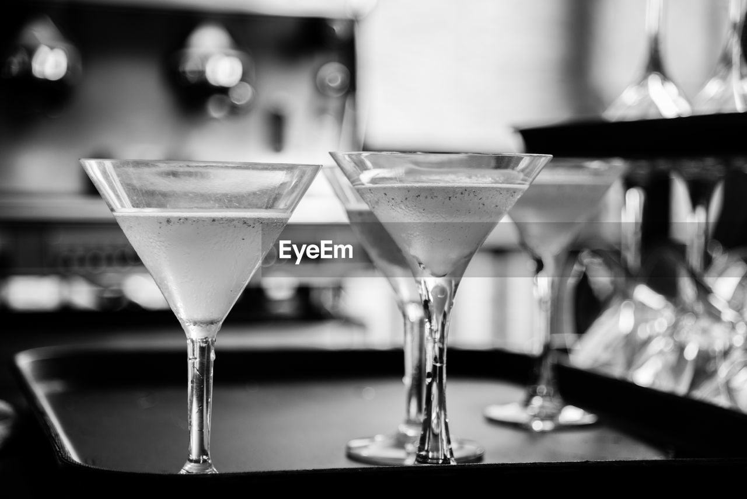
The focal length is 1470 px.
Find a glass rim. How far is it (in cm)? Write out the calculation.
Pixel: (194, 162)
Edges: (77, 160), (320, 167)
Size in the image = √((320 - 77)² + (167 - 160)²) = 243 px
Actual size ≈ 10.4 cm
Depth = focal length · actual size / size in the image = 1470 · 10.4 / 243 = 62.9 cm
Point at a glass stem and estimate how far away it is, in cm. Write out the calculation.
Pixel: (436, 371)
Edges: (435, 462), (437, 279)
Size in the image = √((437 - 435)² + (462 - 279)²) = 183 px
Actual size ≈ 8.6 cm
Depth = focal length · actual size / size in the image = 1470 · 8.6 / 183 = 69.1 cm
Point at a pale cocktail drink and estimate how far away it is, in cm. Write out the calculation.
Pixel: (201, 255)
Edges: (132, 247), (262, 257)
Size in the image = √((262 - 132)² + (257 - 247)²) = 130 px
Actual size ≈ 5.9 cm
Depth = focal length · actual size / size in the image = 1470 · 5.9 / 130 = 66.7 cm
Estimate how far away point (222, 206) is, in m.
0.641
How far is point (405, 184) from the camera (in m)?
0.671
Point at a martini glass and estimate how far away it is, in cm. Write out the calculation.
Pixel: (199, 247)
Edges: (195, 161), (206, 471)
Size in the image = √((206 - 195)² + (471 - 161)²) = 310 px
Actual size ≈ 13.8 cm
Depth = focal length · actual size / size in the image = 1470 · 13.8 / 310 = 65.4 cm
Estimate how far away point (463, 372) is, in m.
1.075
